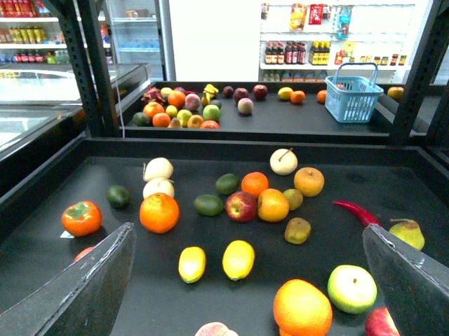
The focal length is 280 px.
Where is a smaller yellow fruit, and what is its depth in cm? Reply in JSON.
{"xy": [193, 263], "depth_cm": 57.3}
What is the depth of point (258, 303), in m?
0.54
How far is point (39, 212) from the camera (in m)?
0.77
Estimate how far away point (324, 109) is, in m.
1.59
